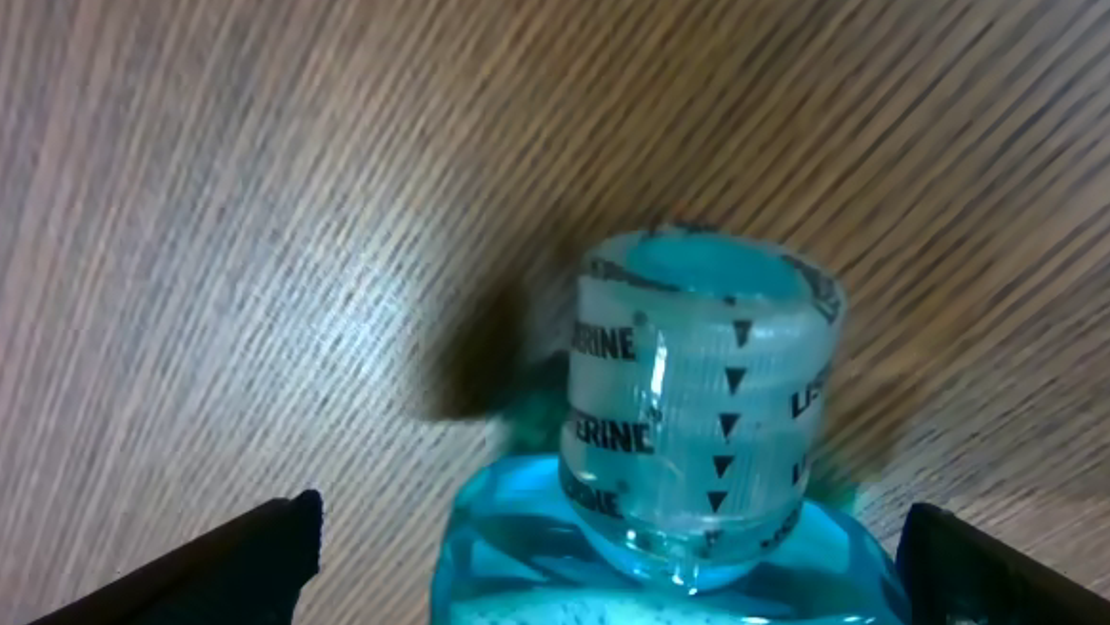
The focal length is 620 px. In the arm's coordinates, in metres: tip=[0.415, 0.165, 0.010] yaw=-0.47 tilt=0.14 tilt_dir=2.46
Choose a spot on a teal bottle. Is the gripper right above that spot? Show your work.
Teal bottle: at (642, 538)
Where the gripper would land: (599, 532)
Error right in the picture: about 0.008 m
Error up in the picture: about 0.009 m
Picture right, in the arm's axes = (cos(yaw), sin(yaw)) = (cos(-0.47), sin(-0.47)) = (0.892, -0.453)
Picture up, in the arm's axes = (-sin(yaw), cos(yaw)) = (0.453, 0.892)
Move = error right * picture right + error up * picture up = 0.008 * (0.892, -0.453) + 0.009 * (0.453, 0.892) = (0.011, 0.004) m
Goal = tip + move = (0.415, 0.165) + (0.011, 0.004) = (0.426, 0.169) m
Length of the move = sqrt(0.011^2 + 0.004^2) = 0.012 m
Lined up (within 0.02 m)? 0.012 < 0.02, so yes
